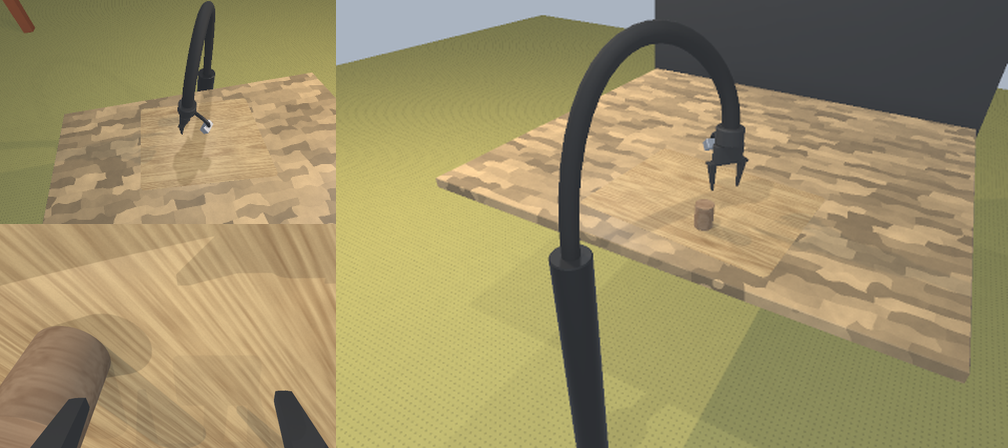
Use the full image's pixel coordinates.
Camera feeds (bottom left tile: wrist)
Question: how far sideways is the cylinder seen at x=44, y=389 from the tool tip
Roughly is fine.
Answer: Left 6 cm

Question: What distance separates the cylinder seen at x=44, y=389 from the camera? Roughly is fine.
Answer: 13 cm

